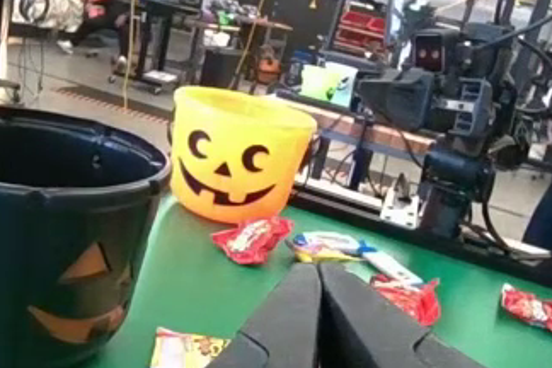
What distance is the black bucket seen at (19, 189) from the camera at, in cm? 26.7 cm
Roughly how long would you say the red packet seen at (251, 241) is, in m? 0.075 m
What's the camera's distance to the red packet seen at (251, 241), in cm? 57.7 cm
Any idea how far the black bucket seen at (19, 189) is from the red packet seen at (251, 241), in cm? 33.0 cm
